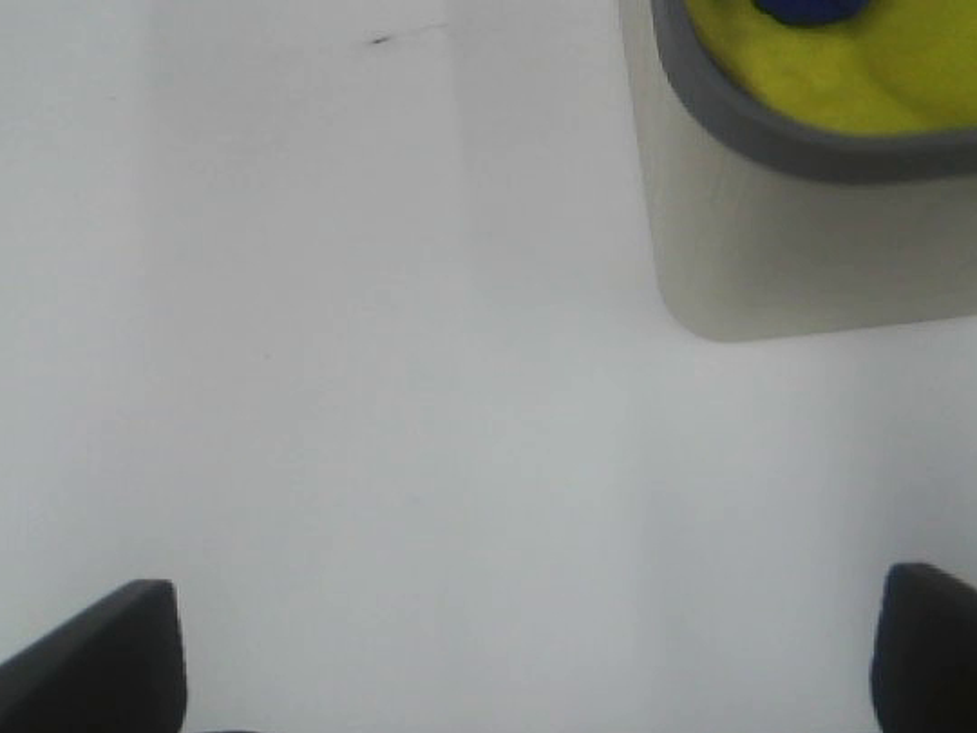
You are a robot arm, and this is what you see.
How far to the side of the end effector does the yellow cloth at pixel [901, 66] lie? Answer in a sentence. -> Taken left-right from the claw, the yellow cloth at pixel [901, 66] is located 0.165m to the right.
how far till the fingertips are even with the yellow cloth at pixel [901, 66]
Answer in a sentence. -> Moving straight along its axis, the tool tip reaches the level of the yellow cloth at pixel [901, 66] after 0.301m.
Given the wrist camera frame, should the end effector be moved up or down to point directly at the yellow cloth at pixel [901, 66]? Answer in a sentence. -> In the wrist camera frame, the gripper points at the yellow cloth at pixel [901, 66] by going up.
